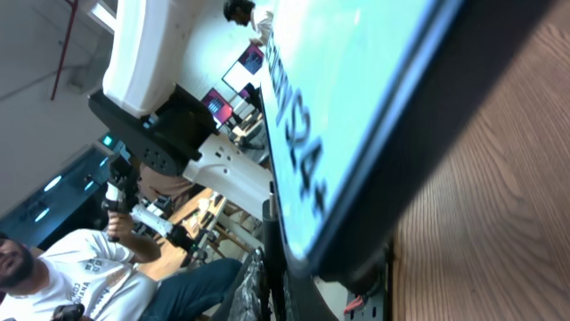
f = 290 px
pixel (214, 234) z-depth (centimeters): 148.7
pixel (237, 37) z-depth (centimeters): 327.3
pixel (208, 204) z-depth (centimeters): 180.9
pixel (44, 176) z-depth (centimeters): 408.8
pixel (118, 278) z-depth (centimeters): 125.3
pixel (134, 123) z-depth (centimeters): 32.4
